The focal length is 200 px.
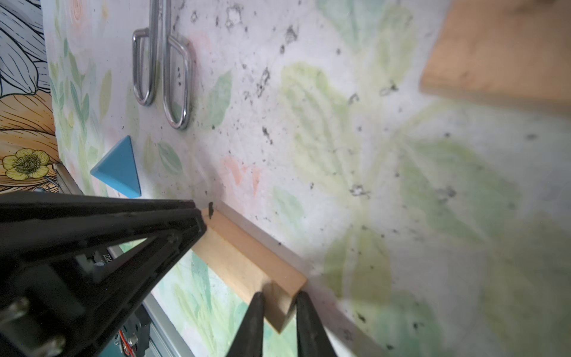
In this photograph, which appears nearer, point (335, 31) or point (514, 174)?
point (514, 174)

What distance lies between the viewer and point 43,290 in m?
0.072

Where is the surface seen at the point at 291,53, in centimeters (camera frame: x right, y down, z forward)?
(0.5, -5.4, 8.5)

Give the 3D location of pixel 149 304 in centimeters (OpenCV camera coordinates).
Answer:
(-14.2, 11.8, 21.9)

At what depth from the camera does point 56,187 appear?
16.99 inches

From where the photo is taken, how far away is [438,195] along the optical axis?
0.064 metres

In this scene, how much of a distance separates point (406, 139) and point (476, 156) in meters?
0.018

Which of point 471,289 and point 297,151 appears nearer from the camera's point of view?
point 471,289

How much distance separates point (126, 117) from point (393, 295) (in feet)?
0.781

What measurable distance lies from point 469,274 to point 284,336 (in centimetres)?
9.1

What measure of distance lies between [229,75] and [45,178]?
0.549 m

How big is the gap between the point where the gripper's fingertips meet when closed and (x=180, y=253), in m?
0.056

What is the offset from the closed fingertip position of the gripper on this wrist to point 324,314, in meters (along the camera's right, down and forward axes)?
(0.022, 0.005, 0.000)

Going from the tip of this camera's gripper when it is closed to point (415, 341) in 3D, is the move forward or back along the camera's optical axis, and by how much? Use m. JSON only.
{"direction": "back", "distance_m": 0.021}

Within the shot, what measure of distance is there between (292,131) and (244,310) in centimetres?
10.8

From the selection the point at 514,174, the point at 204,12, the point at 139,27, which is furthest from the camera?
the point at 139,27

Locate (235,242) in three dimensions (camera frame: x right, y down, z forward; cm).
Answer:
(-2.4, 2.7, 10.8)

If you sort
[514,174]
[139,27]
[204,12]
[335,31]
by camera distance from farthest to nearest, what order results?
[139,27], [204,12], [335,31], [514,174]

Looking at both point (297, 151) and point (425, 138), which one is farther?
point (297, 151)

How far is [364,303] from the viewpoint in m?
0.083

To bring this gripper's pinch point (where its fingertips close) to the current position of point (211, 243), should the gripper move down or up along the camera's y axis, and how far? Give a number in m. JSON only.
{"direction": "up", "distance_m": 0.021}

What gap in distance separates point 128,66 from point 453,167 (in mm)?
231

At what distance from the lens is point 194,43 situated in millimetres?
119

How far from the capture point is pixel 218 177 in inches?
4.88

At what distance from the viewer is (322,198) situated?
87 mm

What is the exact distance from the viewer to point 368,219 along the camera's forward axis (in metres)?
0.077

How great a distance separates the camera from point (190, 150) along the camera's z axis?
0.449 feet
